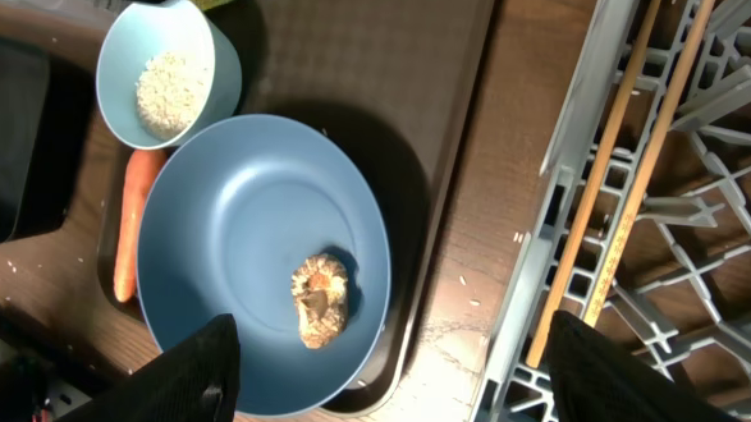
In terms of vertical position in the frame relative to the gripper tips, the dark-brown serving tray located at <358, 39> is further up.
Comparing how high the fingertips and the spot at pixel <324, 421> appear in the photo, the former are higher.
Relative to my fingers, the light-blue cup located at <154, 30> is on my left.
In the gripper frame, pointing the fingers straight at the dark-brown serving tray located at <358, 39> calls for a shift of 3 centimeters to the left and 5 centimeters up.
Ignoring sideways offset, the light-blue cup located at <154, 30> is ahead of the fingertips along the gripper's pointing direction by 29 centimeters.
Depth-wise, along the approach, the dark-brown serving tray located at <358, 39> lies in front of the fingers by 26 centimeters.
